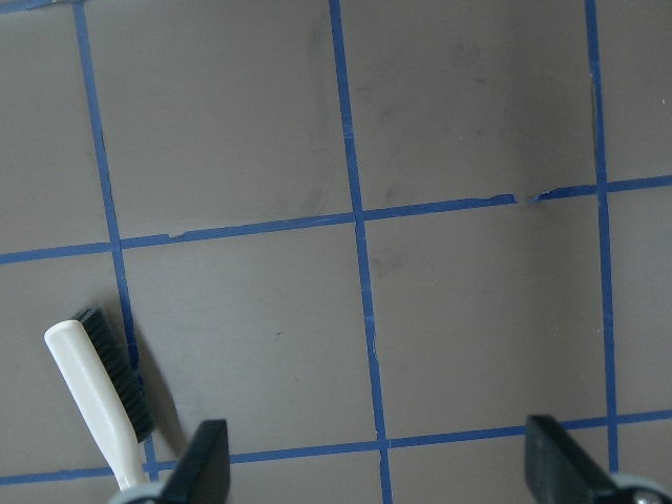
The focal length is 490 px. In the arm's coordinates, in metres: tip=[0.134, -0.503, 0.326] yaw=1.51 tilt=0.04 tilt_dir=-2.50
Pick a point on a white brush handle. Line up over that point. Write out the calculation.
White brush handle: at (82, 370)
Going straight down, the gripper lands at: (360, 289)
Error right in the image ≈ -0.256 m
Error up in the image ≈ -0.063 m
Image right, in the arm's axes = (cos(yaw), sin(yaw)) = (cos(1.51), sin(1.51)) = (0.061, 0.998)
Image up, in the arm's axes = (-sin(yaw), cos(yaw)) = (-0.998, 0.061)
Move = error right · image right + error up · image up = -0.256 · (0.061, 0.998) + (-0.063) · (-0.998, 0.061) = (0.047, -0.259) m
New position = tip + move = (0.134, -0.503) + (0.047, -0.259) = (0.181, -0.762) m
Length of the move = √(0.047² + (-0.259)²) = 0.263 m
Already lined up (within 0.02 m)? 0.263 ≥ 0.02, so no
